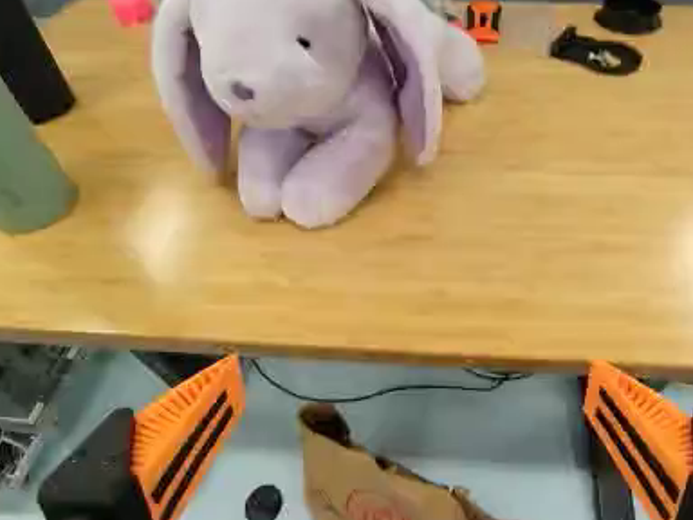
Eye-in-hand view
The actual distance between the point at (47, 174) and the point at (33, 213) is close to 0.035 m.
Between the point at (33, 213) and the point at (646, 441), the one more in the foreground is the point at (646, 441).
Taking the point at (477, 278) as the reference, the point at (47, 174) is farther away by 0.083 m.
